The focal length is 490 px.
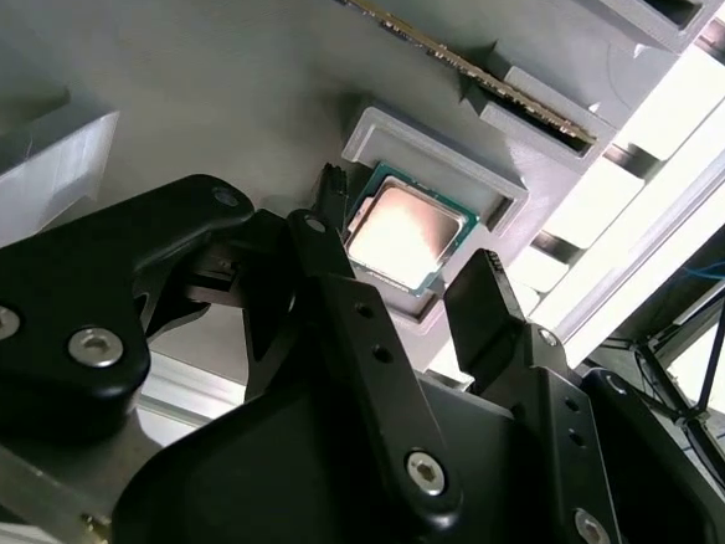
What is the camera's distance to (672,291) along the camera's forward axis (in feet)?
3.917

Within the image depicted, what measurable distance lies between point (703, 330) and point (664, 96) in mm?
1179

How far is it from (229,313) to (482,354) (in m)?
0.107

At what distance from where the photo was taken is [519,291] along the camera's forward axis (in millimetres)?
194

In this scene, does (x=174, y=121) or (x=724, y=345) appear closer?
(x=174, y=121)

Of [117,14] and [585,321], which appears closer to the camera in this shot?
[117,14]

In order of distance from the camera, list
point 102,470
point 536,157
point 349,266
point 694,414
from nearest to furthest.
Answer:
point 102,470 → point 349,266 → point 536,157 → point 694,414

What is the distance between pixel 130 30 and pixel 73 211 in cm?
6.8

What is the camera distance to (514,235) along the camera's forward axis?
0.172m

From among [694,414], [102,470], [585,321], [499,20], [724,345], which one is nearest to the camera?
[102,470]

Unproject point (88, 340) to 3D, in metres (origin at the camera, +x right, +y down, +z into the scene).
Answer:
(-0.037, 0.009, 0.066)

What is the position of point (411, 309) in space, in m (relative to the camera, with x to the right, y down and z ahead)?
(0.018, 0.014, 0.180)

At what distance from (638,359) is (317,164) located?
1200mm

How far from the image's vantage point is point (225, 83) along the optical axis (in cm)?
14.7

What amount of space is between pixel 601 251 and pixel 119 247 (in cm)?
16.6

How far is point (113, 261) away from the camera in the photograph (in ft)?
0.262

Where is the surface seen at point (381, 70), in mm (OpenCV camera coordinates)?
(6, -60, 144)

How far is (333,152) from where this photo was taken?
158 mm

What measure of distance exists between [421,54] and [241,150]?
6.4 centimetres

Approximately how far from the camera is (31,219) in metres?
0.135

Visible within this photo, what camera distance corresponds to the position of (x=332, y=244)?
0.365 ft

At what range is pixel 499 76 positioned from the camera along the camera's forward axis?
0.412 ft
